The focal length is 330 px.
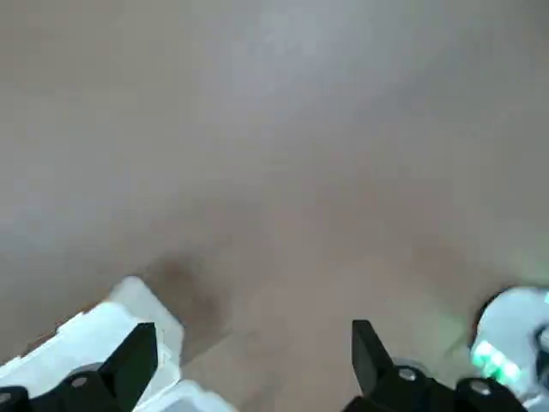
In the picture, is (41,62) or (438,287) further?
(438,287)

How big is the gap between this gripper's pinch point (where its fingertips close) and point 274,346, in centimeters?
44.8

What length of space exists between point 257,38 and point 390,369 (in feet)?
1.51

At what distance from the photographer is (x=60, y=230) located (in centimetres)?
48.0

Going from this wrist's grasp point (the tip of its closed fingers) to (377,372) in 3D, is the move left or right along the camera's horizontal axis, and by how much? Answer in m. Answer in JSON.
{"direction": "right", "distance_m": 0.041}

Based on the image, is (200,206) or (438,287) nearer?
(200,206)

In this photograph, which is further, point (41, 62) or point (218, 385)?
point (218, 385)

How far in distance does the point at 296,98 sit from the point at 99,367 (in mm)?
439

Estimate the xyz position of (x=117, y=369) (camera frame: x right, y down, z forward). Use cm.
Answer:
(-5.1, 5.2, 10.6)

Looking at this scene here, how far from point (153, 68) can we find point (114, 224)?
0.753 feet

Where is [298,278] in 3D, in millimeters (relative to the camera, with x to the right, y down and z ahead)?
(37, 116, 544)

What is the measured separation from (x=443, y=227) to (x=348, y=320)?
225 millimetres

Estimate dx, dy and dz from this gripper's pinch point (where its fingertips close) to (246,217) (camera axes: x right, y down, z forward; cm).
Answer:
(-3.6, -3.9, 35.6)

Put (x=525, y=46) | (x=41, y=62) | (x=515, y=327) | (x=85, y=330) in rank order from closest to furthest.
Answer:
(x=85, y=330), (x=41, y=62), (x=525, y=46), (x=515, y=327)

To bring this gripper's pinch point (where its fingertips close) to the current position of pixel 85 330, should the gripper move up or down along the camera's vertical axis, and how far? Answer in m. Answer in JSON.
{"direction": "down", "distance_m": 0.091}

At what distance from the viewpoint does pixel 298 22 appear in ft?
1.51

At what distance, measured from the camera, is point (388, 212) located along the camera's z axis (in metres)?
0.54

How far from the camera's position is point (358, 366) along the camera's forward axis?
0.13 m

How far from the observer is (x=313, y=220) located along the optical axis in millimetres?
526

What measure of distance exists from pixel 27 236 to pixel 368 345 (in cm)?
53.1

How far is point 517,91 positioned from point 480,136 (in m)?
0.09

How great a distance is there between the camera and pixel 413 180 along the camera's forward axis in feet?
1.75

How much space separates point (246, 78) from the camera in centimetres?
46.8

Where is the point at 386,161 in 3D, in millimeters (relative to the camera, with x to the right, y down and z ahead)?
(174, -72, 520)

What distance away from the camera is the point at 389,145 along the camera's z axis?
0.52 meters

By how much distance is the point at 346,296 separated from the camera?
562 mm

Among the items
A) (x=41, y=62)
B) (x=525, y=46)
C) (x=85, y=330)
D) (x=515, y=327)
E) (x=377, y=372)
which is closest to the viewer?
(x=377, y=372)
